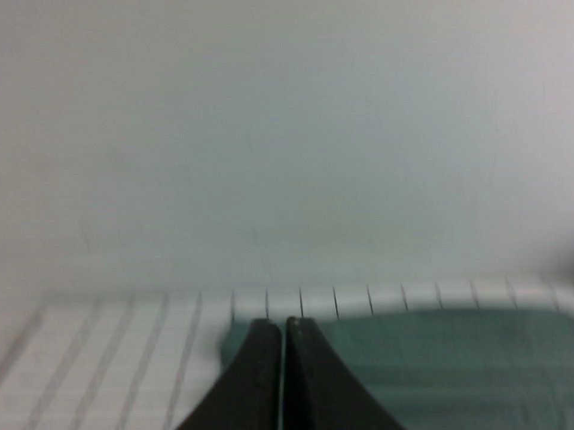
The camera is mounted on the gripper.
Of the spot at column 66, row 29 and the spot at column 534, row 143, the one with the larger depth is the spot at column 534, row 143.
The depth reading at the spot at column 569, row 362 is 60.3 centimeters.
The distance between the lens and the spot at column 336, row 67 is 61.8 centimeters.
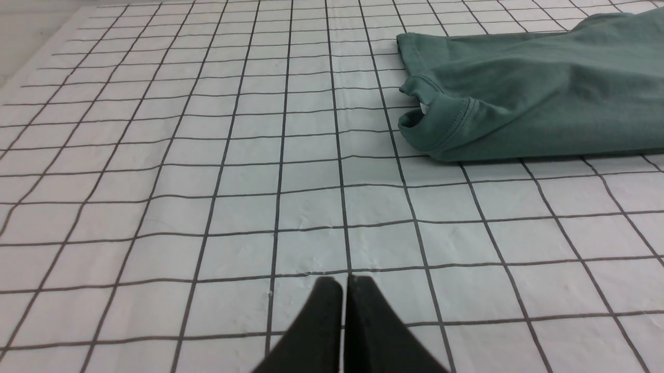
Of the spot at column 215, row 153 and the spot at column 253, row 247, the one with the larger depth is the spot at column 215, row 153.
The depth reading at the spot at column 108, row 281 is 28.7 centimeters.
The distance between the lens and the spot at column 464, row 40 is 53.7 centimeters.
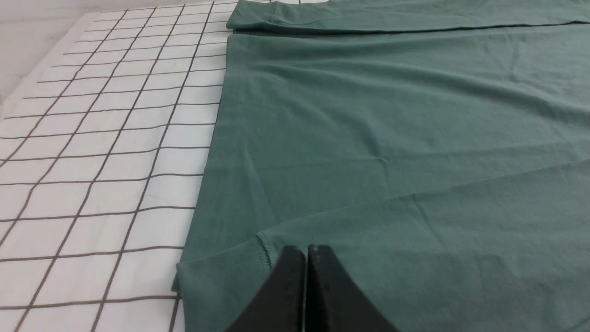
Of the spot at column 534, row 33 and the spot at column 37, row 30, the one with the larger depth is the spot at column 37, row 30.
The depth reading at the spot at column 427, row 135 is 37.2 centimeters.
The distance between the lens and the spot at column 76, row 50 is 56.2 centimeters.
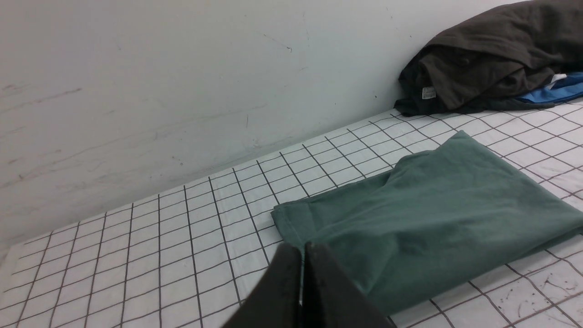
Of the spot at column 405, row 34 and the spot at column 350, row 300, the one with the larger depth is the spot at column 405, row 34.
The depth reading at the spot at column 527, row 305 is 39.9 centimeters.
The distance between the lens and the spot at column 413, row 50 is 81.7 centimeters.
